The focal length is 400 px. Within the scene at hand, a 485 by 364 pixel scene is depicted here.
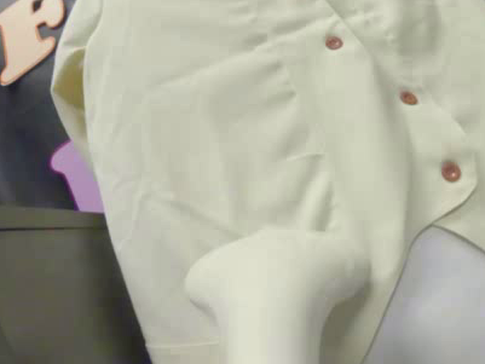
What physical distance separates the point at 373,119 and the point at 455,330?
18.9cm

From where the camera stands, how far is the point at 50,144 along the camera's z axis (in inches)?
29.10

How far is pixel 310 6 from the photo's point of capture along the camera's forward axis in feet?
1.096

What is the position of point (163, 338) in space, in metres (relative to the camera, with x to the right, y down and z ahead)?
(-0.060, 0.126, 0.262)

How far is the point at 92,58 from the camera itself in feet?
1.156

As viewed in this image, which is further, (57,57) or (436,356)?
(57,57)

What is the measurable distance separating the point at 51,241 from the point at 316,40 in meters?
0.273

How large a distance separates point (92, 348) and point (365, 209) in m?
0.219

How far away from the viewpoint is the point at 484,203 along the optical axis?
257mm

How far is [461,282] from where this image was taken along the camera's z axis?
24.5 cm

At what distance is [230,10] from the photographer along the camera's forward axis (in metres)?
0.346

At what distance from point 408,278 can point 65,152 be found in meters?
0.676

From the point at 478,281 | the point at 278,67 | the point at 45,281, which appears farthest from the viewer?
the point at 278,67

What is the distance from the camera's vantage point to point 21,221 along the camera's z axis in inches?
8.56

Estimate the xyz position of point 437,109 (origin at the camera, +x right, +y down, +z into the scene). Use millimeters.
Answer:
(151, -76, 289)

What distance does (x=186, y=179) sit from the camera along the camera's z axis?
29.5 cm

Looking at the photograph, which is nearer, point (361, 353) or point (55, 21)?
point (361, 353)
